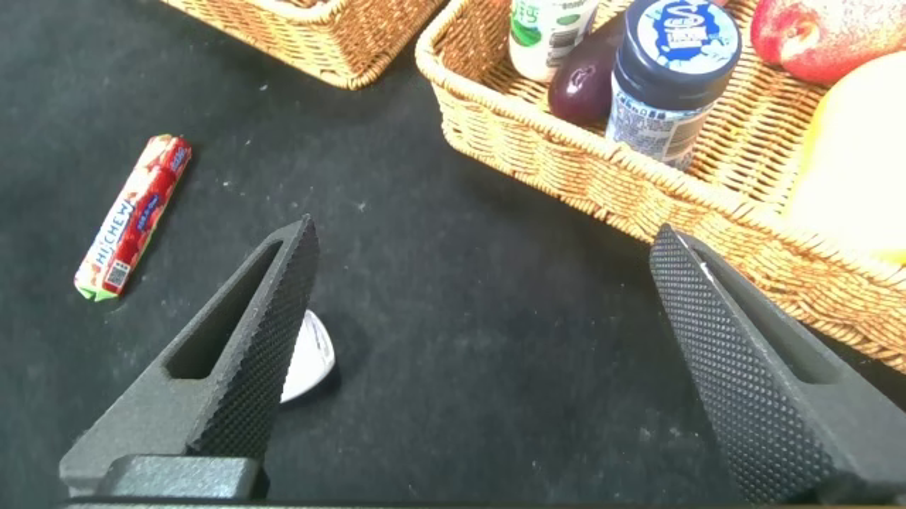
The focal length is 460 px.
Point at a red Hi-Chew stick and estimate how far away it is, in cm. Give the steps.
Position in the image: (133, 214)
Endpoints: (90, 298), (178, 136)
Span in pixels = √((178 − 90)² + (298 − 136)²) = 184 px
Physical span ≈ 13.3 cm
Distance = focal length × physical span / span in pixels = 460 × 13.3 / 184 = 33.2 cm
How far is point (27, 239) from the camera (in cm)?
37.0
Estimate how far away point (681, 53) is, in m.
0.19
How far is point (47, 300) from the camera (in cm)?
33.9
